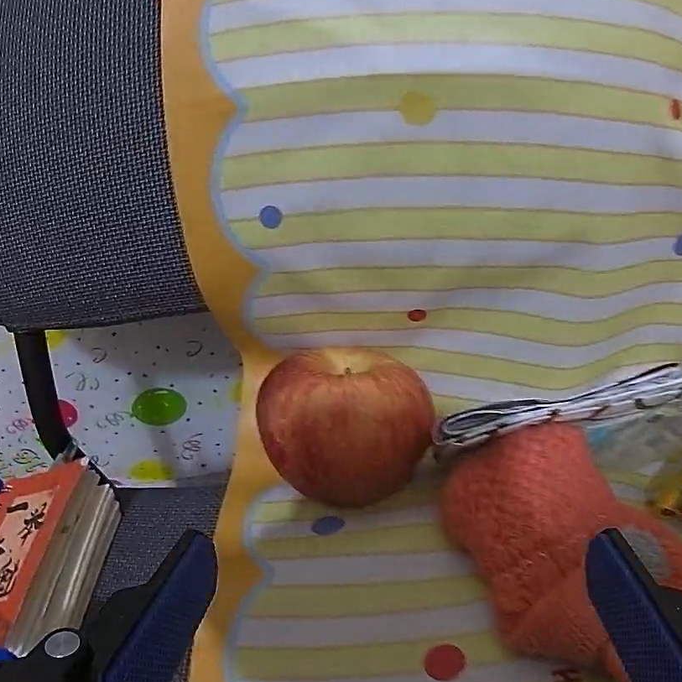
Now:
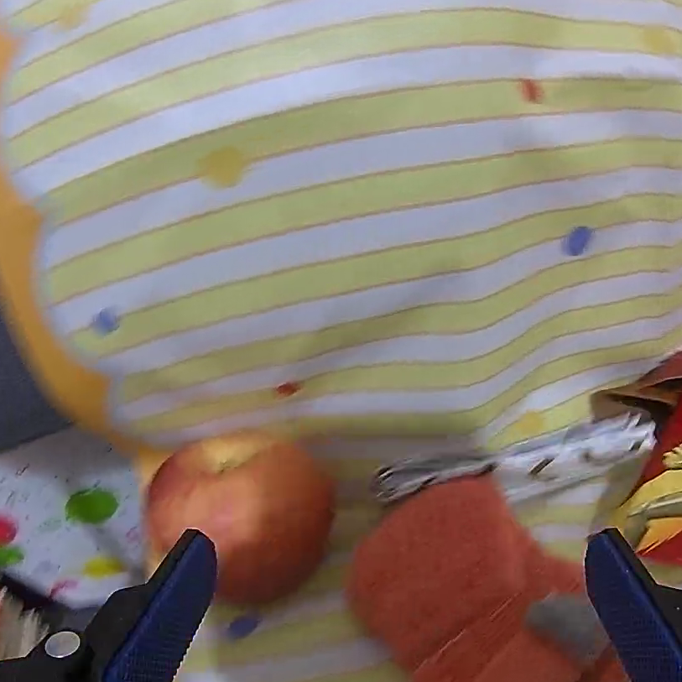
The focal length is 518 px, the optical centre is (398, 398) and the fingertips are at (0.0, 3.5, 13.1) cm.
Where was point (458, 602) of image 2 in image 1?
[533, 533]
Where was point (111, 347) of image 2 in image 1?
[269, 241]
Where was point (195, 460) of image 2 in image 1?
[318, 362]
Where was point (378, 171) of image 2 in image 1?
[544, 143]
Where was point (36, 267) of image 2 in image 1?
[220, 152]
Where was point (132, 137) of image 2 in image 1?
[336, 61]
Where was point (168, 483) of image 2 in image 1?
[290, 377]
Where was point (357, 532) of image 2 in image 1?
[454, 455]
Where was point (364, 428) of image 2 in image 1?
[473, 366]
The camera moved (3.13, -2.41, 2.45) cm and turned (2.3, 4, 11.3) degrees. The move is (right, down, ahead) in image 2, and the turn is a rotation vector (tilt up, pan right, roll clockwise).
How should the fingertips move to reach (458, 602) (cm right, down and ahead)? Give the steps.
In image 1: (533, 533)
Lens distortion: too large to triangulate
Depth by eye ≈ 16.3 cm
Right of the camera ≈ 2.0 cm
Down from the camera ≈ 6.8 cm
From the fingertips = (right, down, depth) - fingertips = (2.0, 6.8, 16.3) - (0.0, 3.5, 13.1) = (2.0, 3.3, 3.2) cm
Between the fingers? no
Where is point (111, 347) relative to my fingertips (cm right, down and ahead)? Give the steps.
In image 1: (269, 241)
Lens distortion: too large to triangulate
Depth by eye ≈ 17.5 cm
Right of the camera ≈ -10.9 cm
Down from the camera ≈ -1.9 cm
From the fingertips = (right, down, depth) - fingertips = (-10.9, -1.9, 17.5) - (0.0, 3.5, 13.1) = (-10.9, -5.4, 4.4) cm
Between the fingers? no
